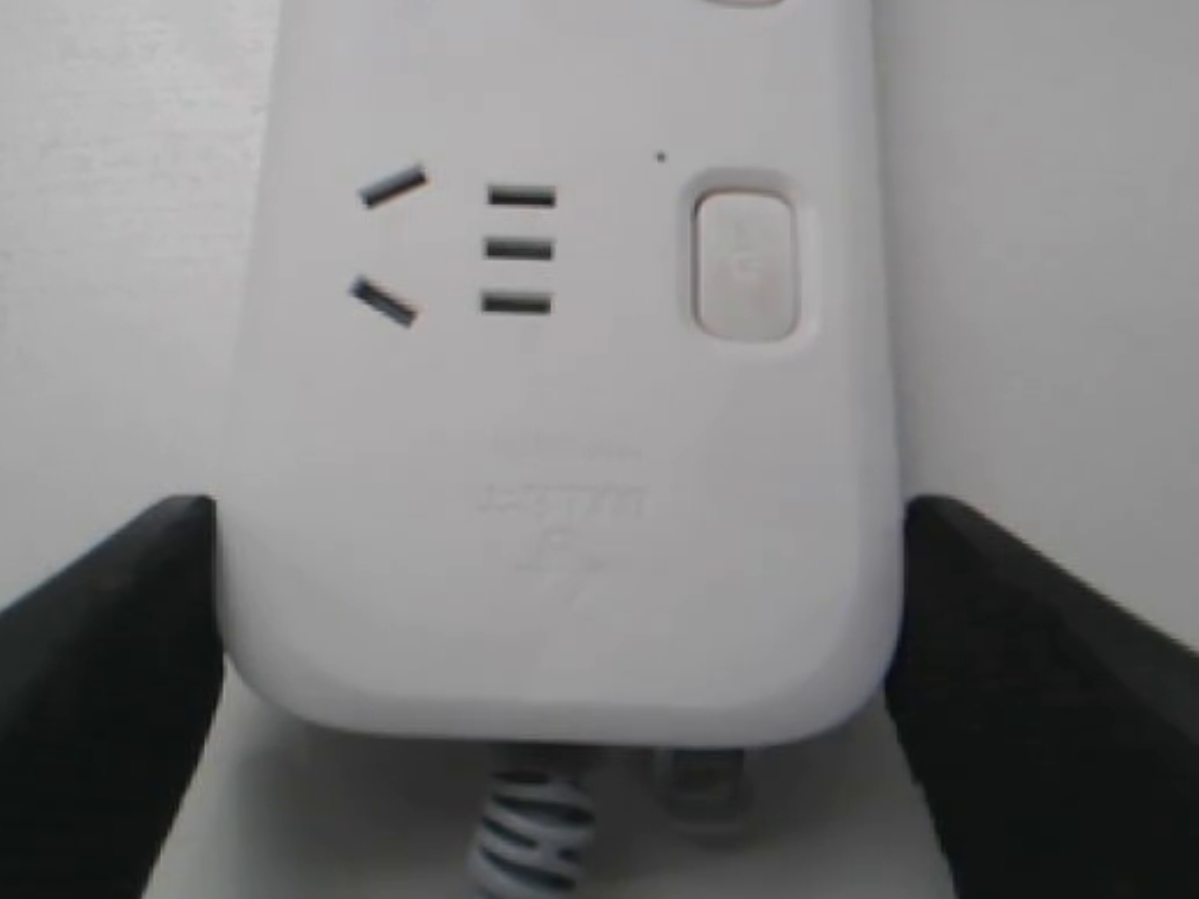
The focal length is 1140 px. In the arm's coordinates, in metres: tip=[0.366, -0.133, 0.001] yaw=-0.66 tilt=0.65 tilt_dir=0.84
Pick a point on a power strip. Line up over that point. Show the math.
Power strip: pixel (558, 328)
Going straight down, the gripper lands at: (569, 625)
Error right in the picture ≈ -0.002 m
Error up in the picture ≈ 0.029 m
Picture right, in the arm's axes = (cos(yaw), sin(yaw)) = (cos(-0.66), sin(-0.66)) = (0.790, -0.613)
Picture up, in the arm's axes = (-sin(yaw), cos(yaw)) = (0.613, 0.790)
Move = error right * picture right + error up * picture up = -0.002 * (0.790, -0.613) + 0.029 * (0.613, 0.790) = (0.016, 0.024) m
New position = tip + move = (0.366, -0.133) + (0.016, 0.024) = (0.382, -0.109) m
Length of the move = sqrt(0.016^2 + 0.024^2) = 0.029 m
Already lined up (within 0.02 m)? 0.029 >= 0.02, so no
